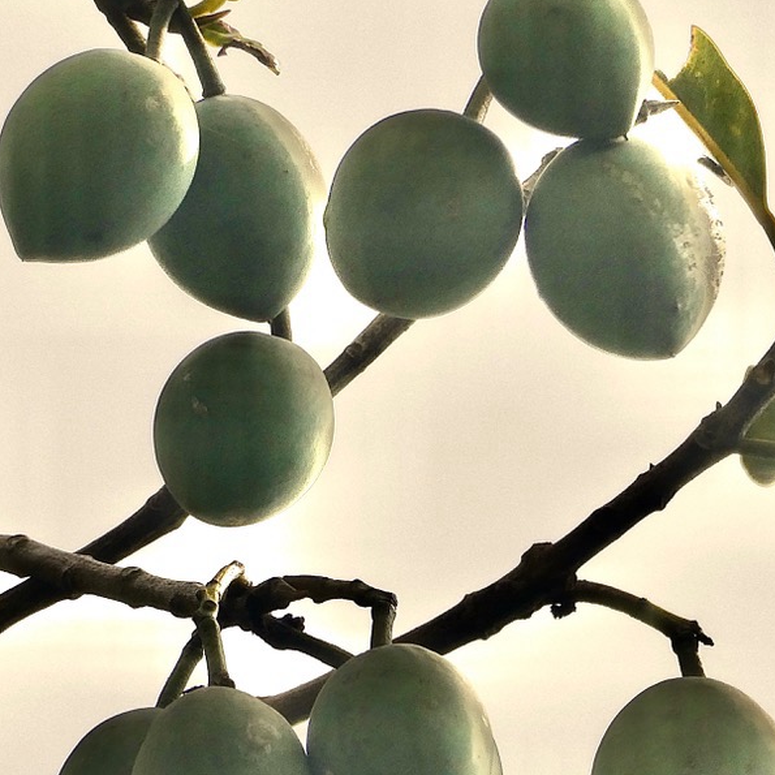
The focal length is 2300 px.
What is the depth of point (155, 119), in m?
0.297
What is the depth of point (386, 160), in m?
0.307
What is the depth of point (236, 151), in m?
0.314
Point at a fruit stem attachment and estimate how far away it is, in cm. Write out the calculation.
Pixel: (211, 623)
Endpoints: (211, 684), (220, 568)
Apparent size = √((220 − 211)² + (684 − 568)²) = 116 px
Real size ≈ 1.5 cm
Depth = focal length × real size / apparent size = 2300 × 1.5 / 116 = 29.7 cm
